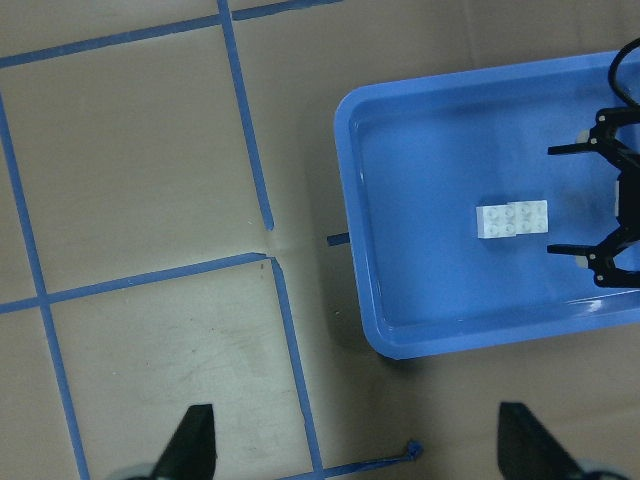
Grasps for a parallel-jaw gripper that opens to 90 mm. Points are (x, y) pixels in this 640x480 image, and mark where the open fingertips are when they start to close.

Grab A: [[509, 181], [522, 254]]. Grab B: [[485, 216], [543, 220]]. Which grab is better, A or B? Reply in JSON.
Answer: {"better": "A", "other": "finger_hits_object"}

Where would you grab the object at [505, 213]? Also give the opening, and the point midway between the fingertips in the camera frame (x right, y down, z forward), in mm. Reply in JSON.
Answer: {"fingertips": [[505, 193], [511, 245]], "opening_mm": 54, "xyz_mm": [190, -23, 474]}

